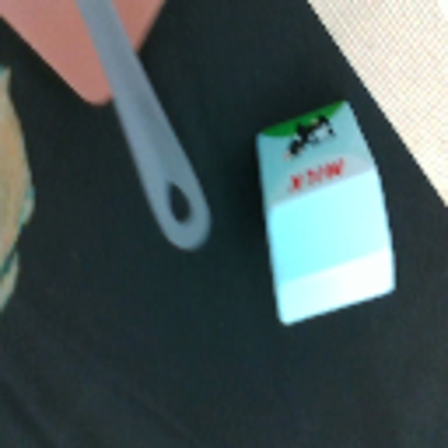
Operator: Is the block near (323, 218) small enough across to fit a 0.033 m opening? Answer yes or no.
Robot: no
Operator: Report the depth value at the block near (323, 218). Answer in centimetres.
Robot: ~19.5 cm
